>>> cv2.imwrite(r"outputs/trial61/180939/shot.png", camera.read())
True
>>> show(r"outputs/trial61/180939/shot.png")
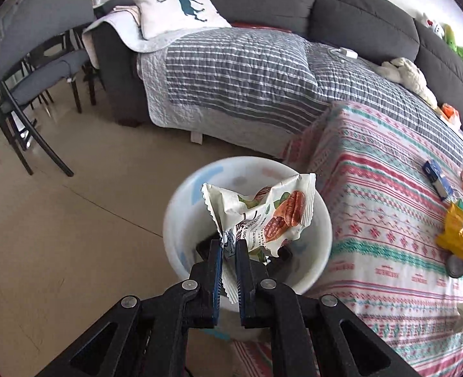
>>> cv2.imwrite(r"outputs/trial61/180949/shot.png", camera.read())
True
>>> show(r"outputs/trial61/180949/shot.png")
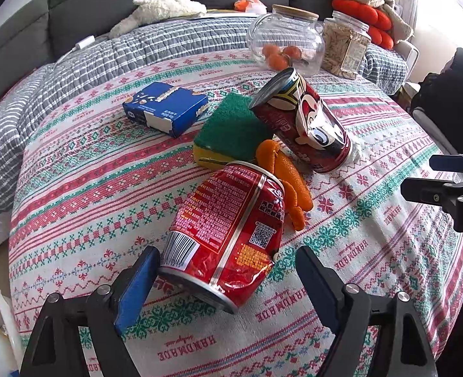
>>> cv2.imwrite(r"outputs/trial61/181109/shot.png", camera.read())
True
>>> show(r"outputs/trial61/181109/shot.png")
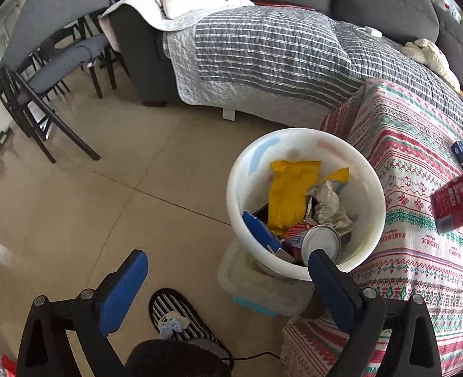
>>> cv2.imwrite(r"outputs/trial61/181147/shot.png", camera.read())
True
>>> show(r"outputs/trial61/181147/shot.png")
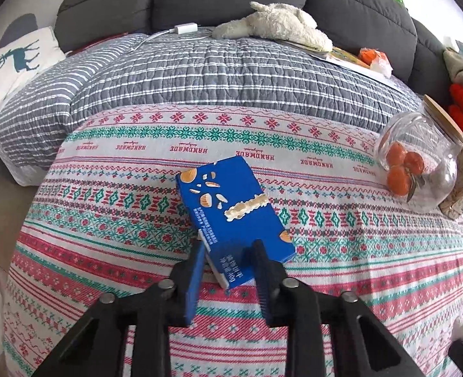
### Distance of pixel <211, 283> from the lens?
13.4 cm

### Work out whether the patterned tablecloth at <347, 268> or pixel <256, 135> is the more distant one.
pixel <256, 135>

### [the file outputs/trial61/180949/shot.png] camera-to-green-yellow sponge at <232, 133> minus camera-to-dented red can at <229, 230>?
5.2 cm

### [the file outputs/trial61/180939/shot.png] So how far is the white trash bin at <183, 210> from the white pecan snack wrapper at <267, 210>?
13.8 cm

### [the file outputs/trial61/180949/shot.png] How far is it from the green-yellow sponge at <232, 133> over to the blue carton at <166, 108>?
8.4 cm

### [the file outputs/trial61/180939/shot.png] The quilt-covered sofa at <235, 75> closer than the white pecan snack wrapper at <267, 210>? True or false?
false

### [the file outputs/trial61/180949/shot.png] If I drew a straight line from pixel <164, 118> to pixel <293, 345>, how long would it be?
22.2 cm

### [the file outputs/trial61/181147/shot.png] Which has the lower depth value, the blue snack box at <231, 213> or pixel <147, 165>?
the blue snack box at <231, 213>

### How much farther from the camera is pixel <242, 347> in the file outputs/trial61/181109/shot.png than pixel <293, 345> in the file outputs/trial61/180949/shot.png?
24.9 cm

